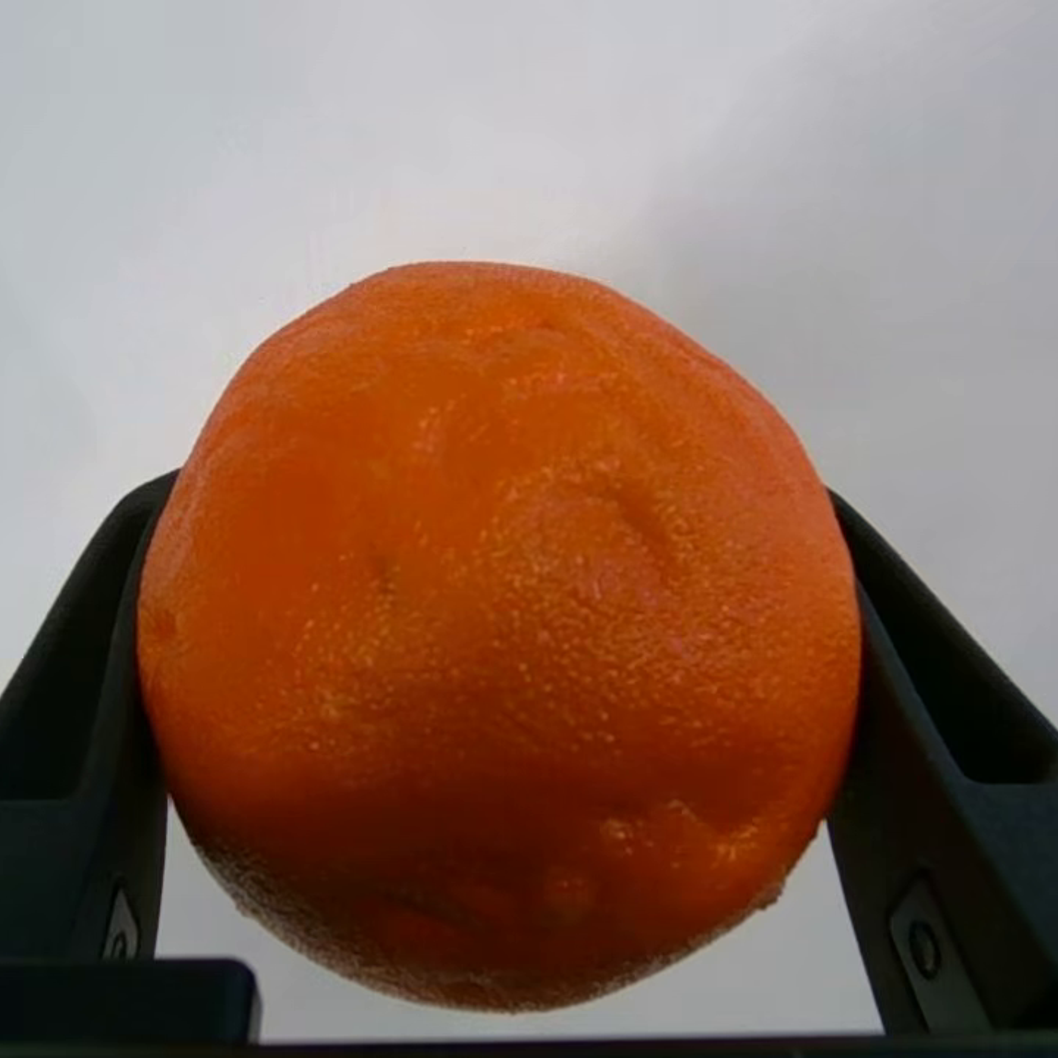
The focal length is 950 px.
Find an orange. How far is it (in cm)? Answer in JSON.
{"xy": [500, 589], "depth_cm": 6.9}
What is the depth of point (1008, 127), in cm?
20.4
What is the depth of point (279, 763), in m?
0.072
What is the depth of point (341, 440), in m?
0.076
